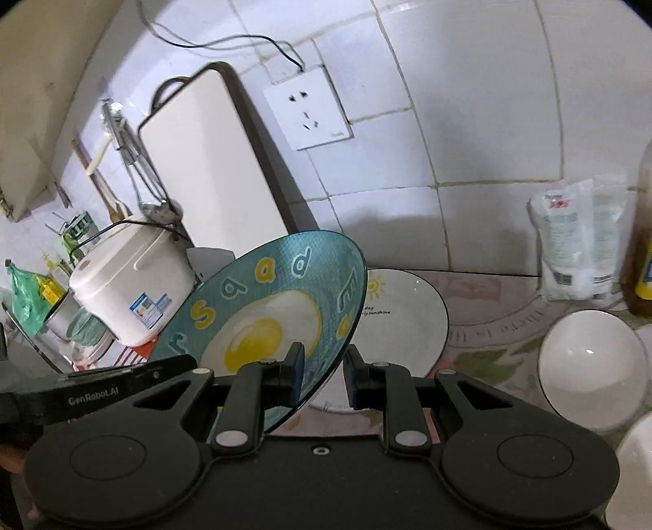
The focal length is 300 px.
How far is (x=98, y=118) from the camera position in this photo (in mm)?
485

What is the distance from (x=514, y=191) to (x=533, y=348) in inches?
6.78

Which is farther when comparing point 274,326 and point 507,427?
point 274,326

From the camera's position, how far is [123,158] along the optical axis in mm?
490

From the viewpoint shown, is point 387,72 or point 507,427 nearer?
point 507,427

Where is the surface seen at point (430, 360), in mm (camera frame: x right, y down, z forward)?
(109, 76, 283)

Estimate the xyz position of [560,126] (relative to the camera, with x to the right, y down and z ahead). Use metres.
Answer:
(0.232, -0.152, 0.197)

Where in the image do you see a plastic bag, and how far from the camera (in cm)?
(579, 241), 22.9 cm

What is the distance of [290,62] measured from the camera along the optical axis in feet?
0.916

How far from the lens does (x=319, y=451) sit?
0.057 metres

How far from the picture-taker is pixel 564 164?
0.220 metres

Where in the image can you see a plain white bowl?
(591, 367)

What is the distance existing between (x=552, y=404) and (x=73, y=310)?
1.297 metres

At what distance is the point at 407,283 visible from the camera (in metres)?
0.371

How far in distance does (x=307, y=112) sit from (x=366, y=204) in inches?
5.64

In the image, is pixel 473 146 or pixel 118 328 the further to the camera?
pixel 118 328

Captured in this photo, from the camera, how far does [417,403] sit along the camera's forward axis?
0.234 ft

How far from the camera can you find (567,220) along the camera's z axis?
228mm

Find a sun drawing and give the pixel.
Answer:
(373, 288)

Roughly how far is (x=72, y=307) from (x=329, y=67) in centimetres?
114.1
